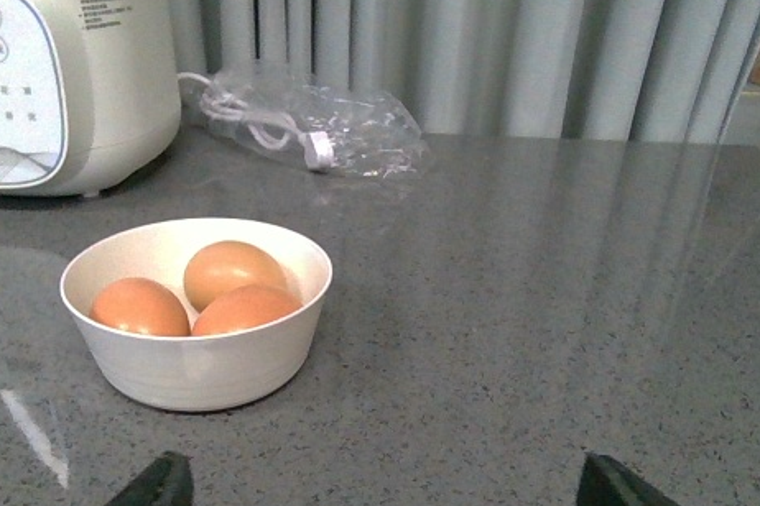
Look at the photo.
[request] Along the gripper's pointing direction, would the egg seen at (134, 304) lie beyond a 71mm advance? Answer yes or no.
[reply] yes
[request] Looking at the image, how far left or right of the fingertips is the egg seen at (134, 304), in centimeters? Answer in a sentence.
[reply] To line the gripper up with the egg seen at (134, 304), it needs to move 8.7cm left.
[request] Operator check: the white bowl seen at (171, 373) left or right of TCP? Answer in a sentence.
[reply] To reach the white bowl seen at (171, 373), the hand has to go left.
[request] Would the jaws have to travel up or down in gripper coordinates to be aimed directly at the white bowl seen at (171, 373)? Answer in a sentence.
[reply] In the gripper's own frame, the vertical direction toward the white bowl seen at (171, 373) is down.
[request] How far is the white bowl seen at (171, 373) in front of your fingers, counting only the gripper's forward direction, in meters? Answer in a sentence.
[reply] The remaining forward travel before the fingers are even with the white bowl seen at (171, 373) is 0.137m.
